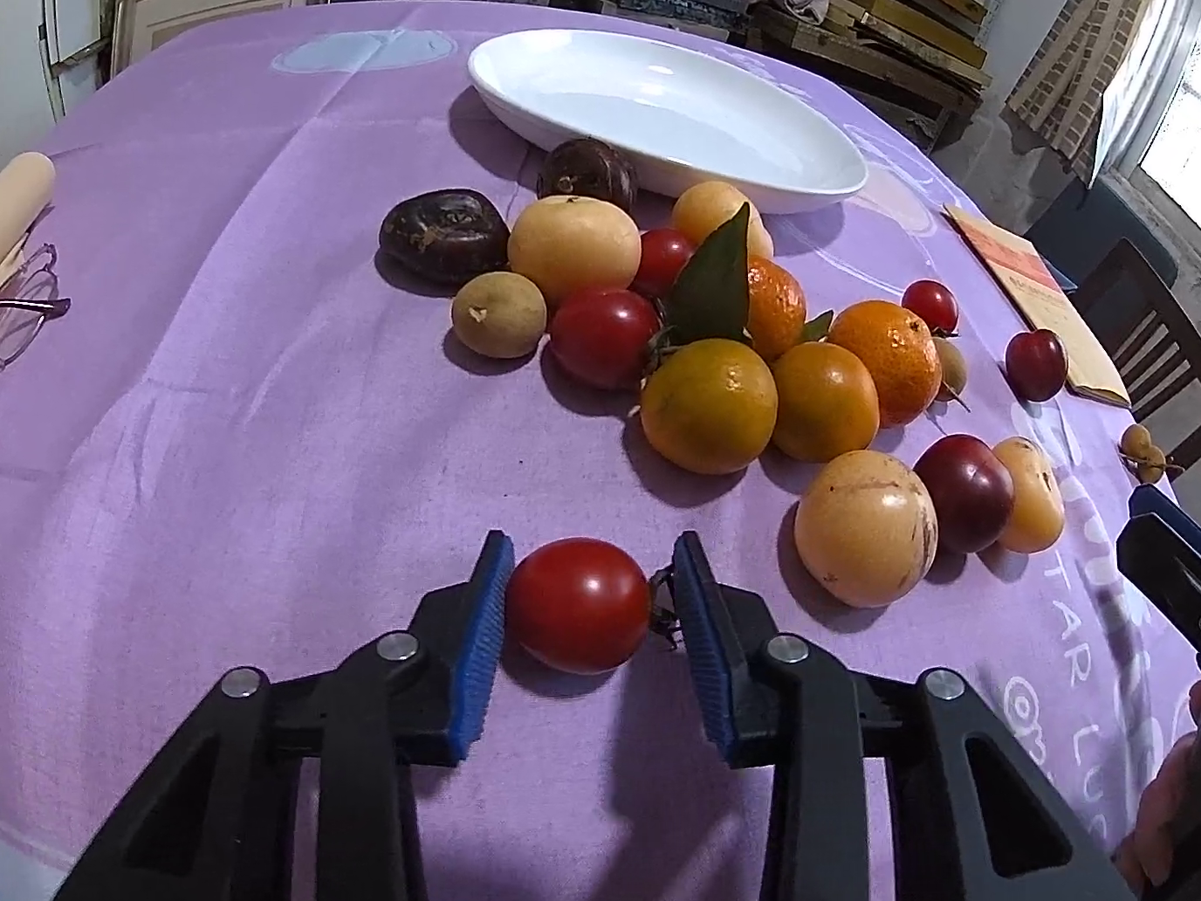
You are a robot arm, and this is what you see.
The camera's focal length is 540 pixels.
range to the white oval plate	13.2 in.
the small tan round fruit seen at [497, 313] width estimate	1.1 in.
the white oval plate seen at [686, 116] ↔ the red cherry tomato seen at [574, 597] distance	13.6 in.
